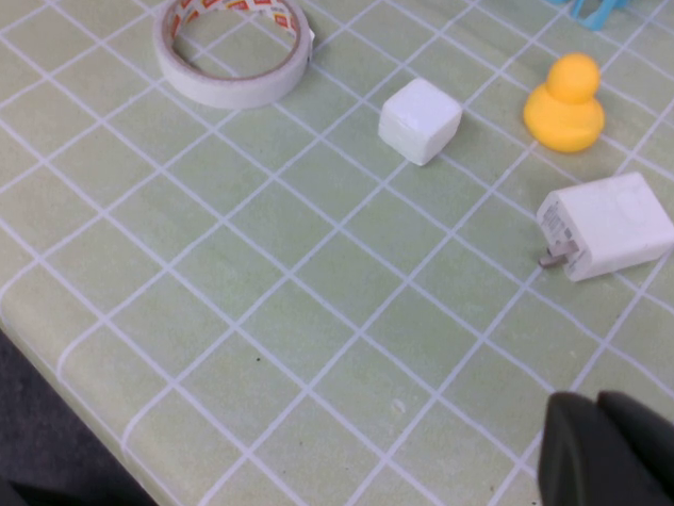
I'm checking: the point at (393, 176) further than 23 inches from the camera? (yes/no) no
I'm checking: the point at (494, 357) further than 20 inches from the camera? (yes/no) no
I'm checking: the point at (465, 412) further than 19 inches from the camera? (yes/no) no
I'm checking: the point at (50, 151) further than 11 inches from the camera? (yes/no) yes
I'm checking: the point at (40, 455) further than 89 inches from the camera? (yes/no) no
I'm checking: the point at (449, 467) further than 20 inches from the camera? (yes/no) no
